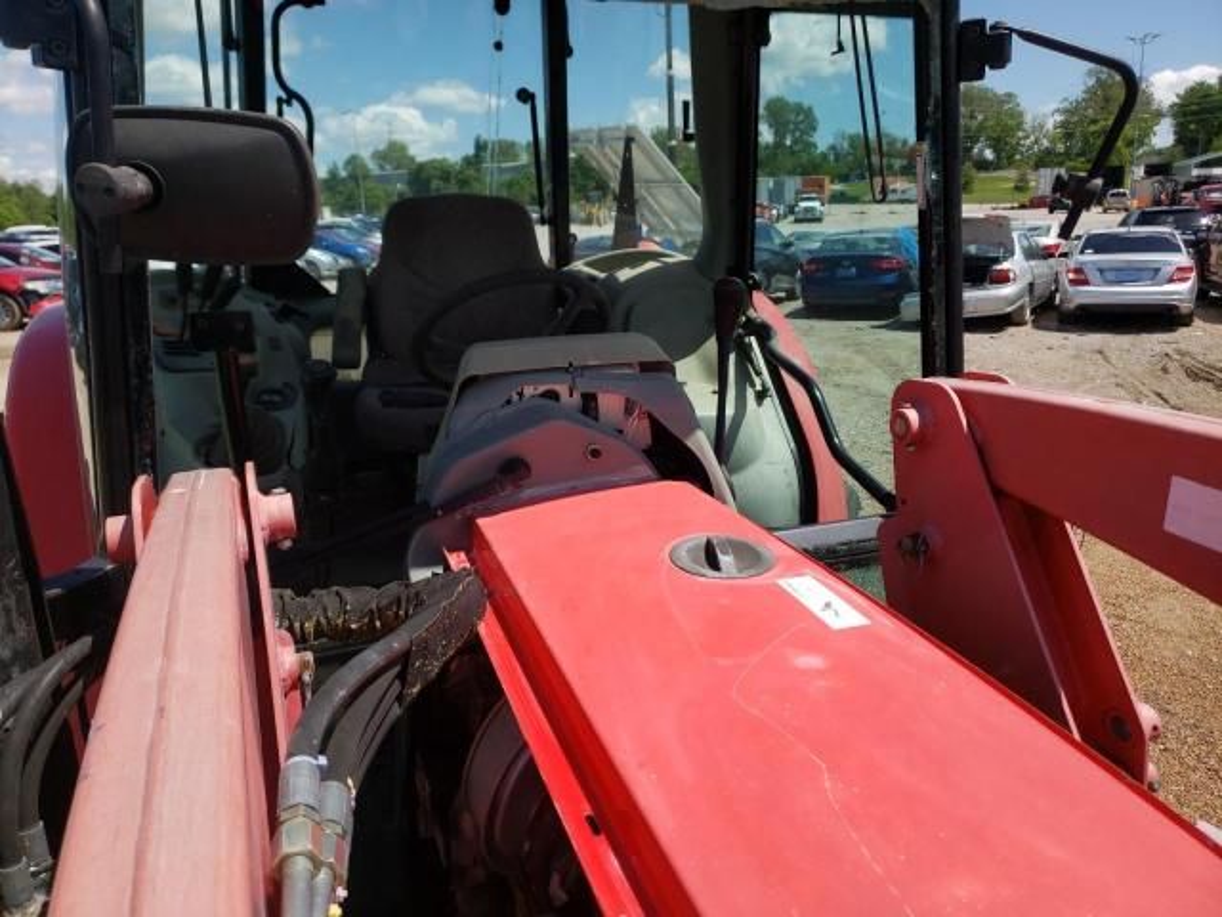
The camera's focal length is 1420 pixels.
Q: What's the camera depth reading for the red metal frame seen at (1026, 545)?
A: 6.3 ft
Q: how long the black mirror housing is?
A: 0.9 ft
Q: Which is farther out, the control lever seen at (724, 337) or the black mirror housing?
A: The control lever
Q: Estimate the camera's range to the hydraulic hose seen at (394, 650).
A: 5.3 ft
